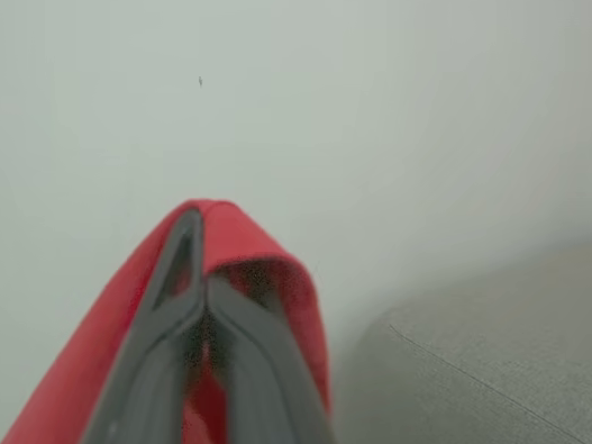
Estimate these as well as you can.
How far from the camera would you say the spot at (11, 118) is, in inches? Around 17.1 inches.
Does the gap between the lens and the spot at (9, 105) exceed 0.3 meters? Yes.
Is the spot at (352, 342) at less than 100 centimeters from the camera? Yes.
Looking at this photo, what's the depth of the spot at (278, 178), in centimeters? Around 64.6 centimeters.
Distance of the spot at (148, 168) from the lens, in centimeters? Around 53.3 centimeters.
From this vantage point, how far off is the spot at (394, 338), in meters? Around 0.645 meters.
